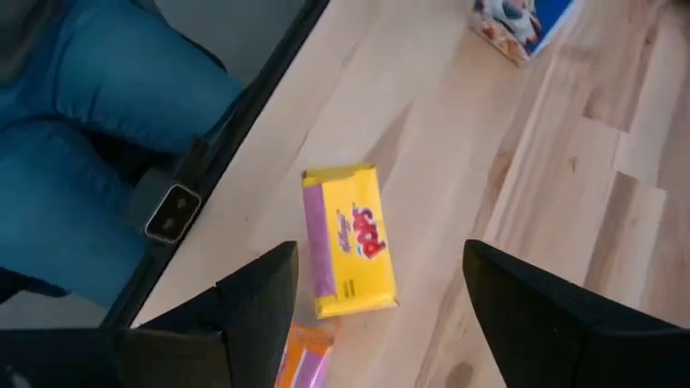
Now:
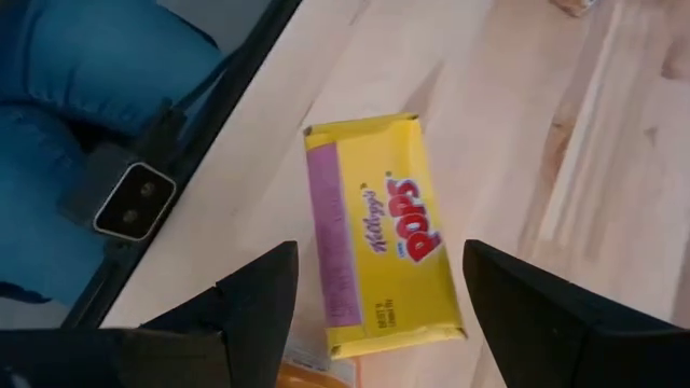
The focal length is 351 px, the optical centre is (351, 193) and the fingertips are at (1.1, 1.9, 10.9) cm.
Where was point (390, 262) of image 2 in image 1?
[352, 258]
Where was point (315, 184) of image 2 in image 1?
[308, 210]
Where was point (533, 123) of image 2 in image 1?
[481, 153]
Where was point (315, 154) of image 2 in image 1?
[308, 190]
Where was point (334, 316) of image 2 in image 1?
[319, 290]
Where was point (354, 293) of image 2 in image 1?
[331, 276]
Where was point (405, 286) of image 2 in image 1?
[361, 272]
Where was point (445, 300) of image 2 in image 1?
[387, 281]
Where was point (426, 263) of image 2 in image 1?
[375, 259]
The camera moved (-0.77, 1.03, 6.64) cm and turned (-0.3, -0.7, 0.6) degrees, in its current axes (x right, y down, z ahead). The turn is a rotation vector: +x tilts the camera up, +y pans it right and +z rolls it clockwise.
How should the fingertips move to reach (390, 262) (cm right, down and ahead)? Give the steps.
Match in image 1: (352, 258)
Lens distortion: small
Without the rotation = (352, 258) rotated by (0.3, 0.7, -0.6) degrees = (357, 256)
Disparity in x = 357 - 390 = -33 px
Pixels from centre = 357 - 351 = 6 px
Depth = (focal length * move right - pixels from centre * move ahead) / disparity = (351 * (-0.77) - 6 * 6.64) / (-33) = (-270.27 - 39.84) / (-33) = -310.11 / (-33) = 9.4 cm
Right of the camera = (x - centre x) * depth / focal length = (390 - 351) * 9.4 / 351 = 1.0 cm
Down from the camera = (y - centre y) * depth / focal length = (262 - 193) * 9.4 / 351 = 1.8 cm
Offset = (right, down, depth) - fingertips = (1.0, 1.8, 9.4) - (1.1, 1.9, 10.9) = (-0.1, -0.1, -1.5) cm
Between the fingers? yes
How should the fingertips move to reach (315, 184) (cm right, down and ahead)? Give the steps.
Match in image 1: (308, 210)
Lens distortion: small
Without the rotation = (308, 210) rotated by (0.3, 0.7, -0.6) degrees = (313, 209)
Disparity in y = 209 - 184 = 25 px
Pixels from centre = 209 - 193 = 16 px
Depth = (focal length * move down - pixels from centre * move ahead) / disparity = (351 * 1.03 - 16 * 6.64) / 25 = (361.53 - 106.24) / 25 = 255.29 / 25 = 10.2 cm
Right of the camera = (x - centre x) * depth / focal length = (315 - 351) * 10.2 / 351 = -1.0 cm
Down from the camera = (y - centre y) * depth / focal length = (184 - 193) * 10.2 / 351 = -0.3 cm
Offset = (right, down, depth) - fingertips = (-1.0, -0.3, 10.2) - (1.1, 1.9, 10.9) = (-2.1, -2.2, -0.7) cm
Between the fingers? no
